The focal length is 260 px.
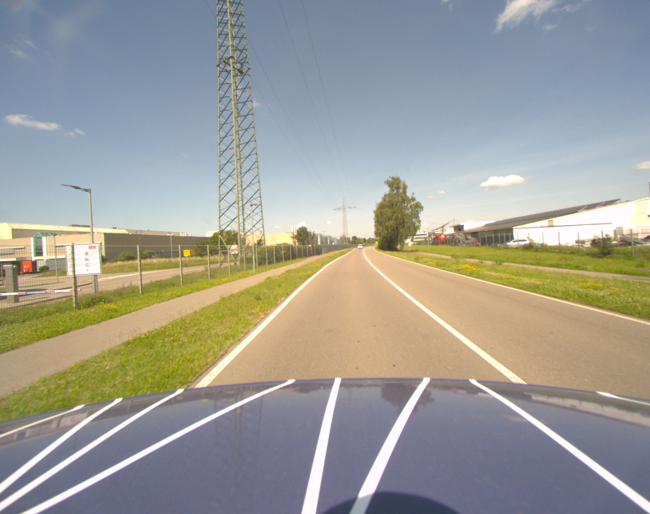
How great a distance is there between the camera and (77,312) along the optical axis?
29.3 ft

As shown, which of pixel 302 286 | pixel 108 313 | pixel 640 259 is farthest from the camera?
pixel 640 259

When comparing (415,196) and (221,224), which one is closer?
(221,224)

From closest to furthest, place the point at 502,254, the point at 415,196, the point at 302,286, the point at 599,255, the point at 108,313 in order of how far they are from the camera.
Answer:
the point at 108,313, the point at 302,286, the point at 599,255, the point at 502,254, the point at 415,196

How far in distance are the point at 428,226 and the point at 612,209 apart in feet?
94.2

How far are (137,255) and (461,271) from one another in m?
14.8

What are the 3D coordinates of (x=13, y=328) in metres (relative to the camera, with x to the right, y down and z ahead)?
(-8.13, 1.85, 7.39)

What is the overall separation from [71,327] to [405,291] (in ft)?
30.6

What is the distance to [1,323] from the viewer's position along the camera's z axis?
7.33 meters

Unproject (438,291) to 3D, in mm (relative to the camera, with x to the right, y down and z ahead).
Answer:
(3985, 1185, 9019)

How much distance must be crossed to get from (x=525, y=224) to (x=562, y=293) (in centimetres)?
4553

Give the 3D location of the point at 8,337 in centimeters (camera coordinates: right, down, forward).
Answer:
(-685, 172, 614)

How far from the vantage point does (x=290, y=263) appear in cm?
2845

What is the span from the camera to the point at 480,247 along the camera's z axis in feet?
143

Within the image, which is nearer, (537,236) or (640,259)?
(640,259)

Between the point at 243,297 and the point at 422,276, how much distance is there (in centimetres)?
860

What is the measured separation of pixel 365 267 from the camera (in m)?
19.1

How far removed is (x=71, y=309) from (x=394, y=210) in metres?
47.7

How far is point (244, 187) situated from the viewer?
3414cm

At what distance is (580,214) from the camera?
41116 mm

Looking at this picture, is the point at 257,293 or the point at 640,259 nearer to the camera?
the point at 257,293

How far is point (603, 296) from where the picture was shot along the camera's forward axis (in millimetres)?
6488

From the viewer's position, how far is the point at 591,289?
22.2 feet
